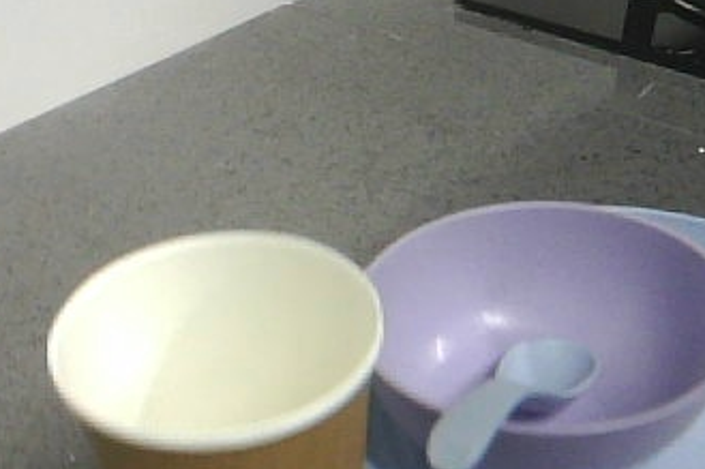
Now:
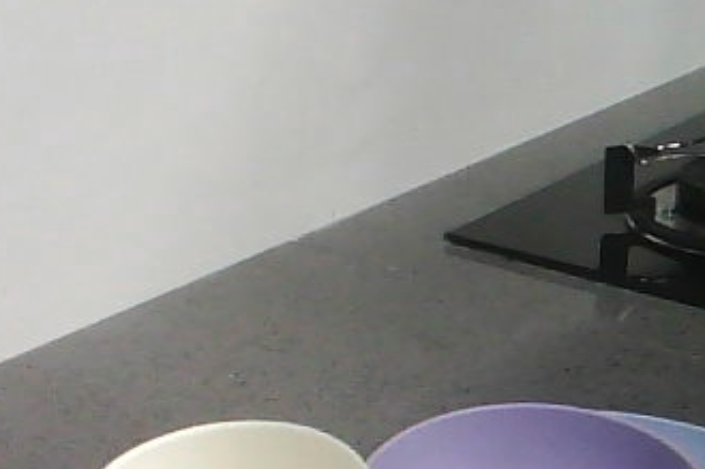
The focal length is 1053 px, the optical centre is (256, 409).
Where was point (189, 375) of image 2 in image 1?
[175, 162]
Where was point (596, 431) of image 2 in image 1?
[617, 231]
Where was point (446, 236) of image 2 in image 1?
[458, 0]
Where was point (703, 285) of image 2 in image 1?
out of view
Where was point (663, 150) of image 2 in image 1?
out of view
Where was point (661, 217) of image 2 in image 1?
out of view
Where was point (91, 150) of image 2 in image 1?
out of view
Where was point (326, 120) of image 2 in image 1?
out of view
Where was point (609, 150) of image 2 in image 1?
out of view
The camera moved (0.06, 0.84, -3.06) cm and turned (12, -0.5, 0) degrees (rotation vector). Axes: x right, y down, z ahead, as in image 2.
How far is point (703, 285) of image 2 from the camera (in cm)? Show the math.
Same point in image 1: out of view, so can't triangulate
Depth ≈ 68.5 cm
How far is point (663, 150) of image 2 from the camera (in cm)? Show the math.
Same point in image 1: out of view, so can't triangulate
Depth ≈ 74.7 cm
